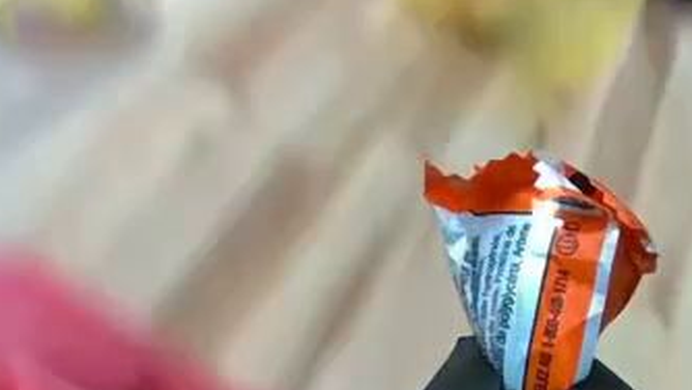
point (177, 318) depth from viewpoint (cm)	34.5
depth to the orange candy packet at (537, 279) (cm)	8.3
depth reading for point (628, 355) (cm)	38.3
